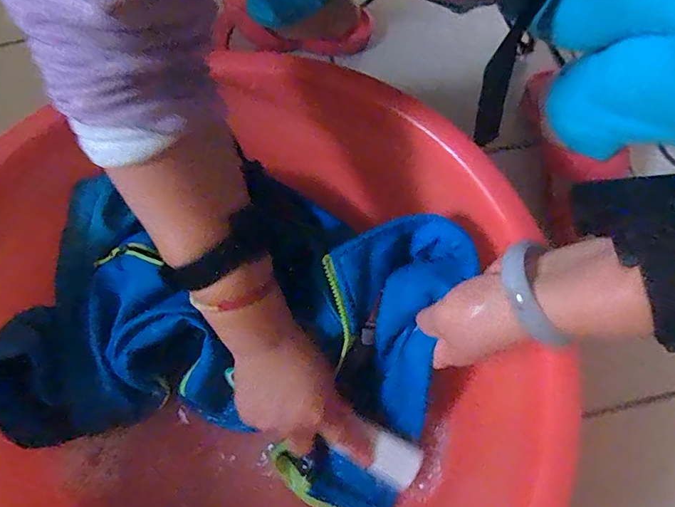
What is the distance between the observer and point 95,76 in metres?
0.22

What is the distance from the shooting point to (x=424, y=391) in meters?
0.39

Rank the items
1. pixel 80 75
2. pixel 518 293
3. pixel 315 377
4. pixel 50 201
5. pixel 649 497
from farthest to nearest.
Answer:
pixel 649 497 → pixel 50 201 → pixel 315 377 → pixel 518 293 → pixel 80 75

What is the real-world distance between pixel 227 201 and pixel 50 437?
0.950 ft

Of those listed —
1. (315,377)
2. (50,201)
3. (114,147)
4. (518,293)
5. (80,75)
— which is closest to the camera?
(80,75)

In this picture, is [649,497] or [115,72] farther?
[649,497]

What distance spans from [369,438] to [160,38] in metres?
0.34

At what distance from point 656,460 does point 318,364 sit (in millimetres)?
451

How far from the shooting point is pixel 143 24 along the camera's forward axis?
8.16 inches

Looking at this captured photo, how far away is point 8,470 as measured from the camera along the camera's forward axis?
37.8 cm

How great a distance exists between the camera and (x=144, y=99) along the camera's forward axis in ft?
0.75

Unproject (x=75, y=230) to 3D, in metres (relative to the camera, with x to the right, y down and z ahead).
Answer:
(-0.244, -0.021, 0.422)

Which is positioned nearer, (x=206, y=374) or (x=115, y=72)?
(x=115, y=72)

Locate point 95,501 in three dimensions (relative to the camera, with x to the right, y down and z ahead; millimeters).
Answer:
(-218, 224, 402)

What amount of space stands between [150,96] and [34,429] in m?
0.34

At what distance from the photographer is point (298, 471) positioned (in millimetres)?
412

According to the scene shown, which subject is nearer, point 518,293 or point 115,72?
point 115,72

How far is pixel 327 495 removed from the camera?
40.5cm

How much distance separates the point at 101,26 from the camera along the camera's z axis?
7.87 inches

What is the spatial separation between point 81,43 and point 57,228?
0.26 meters

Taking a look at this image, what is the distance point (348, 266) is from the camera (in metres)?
0.36

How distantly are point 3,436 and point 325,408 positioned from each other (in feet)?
0.92

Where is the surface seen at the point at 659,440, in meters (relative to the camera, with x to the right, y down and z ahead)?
(0.389, 0.226, 0.546)
